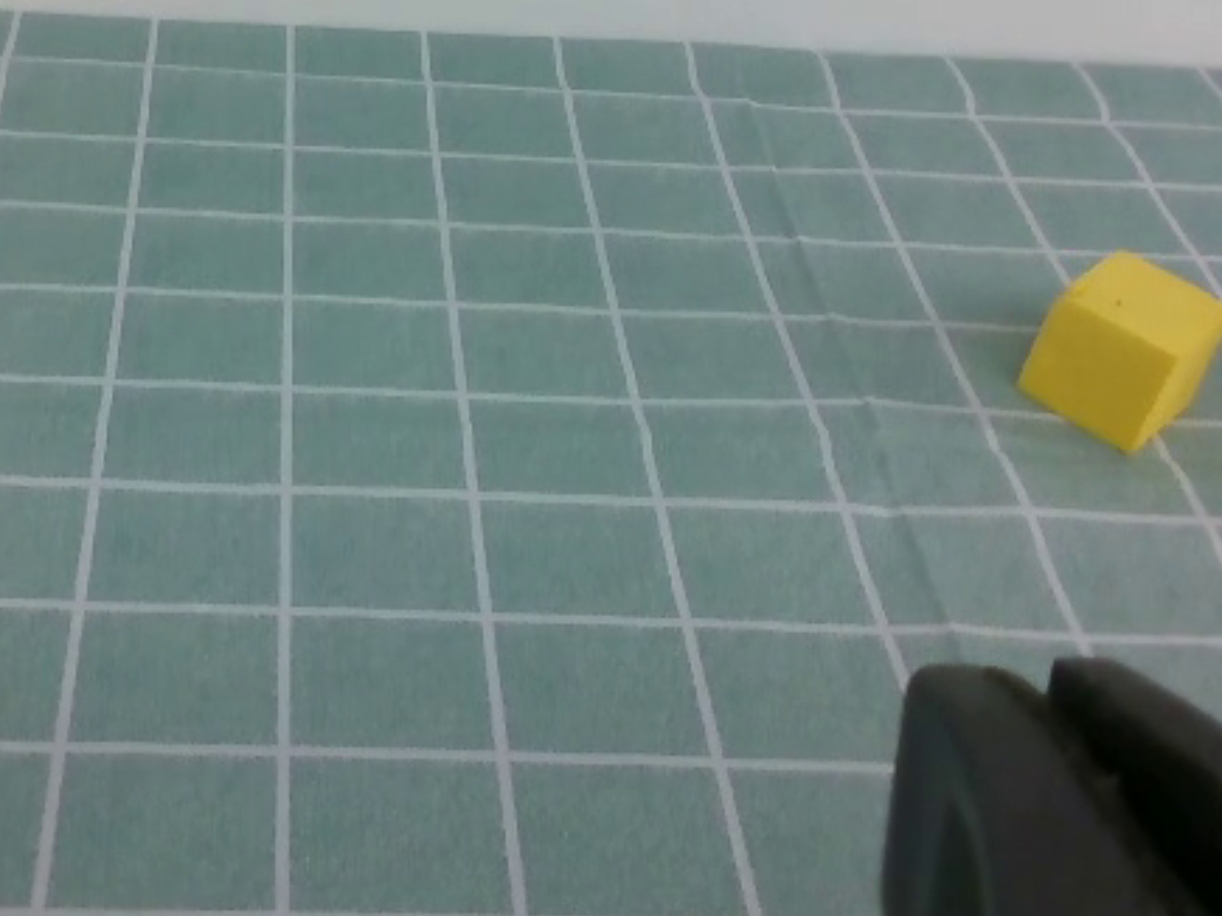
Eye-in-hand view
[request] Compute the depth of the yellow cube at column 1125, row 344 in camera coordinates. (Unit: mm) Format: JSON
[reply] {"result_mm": 462}
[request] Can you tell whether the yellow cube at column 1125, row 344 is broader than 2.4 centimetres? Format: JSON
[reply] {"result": true}
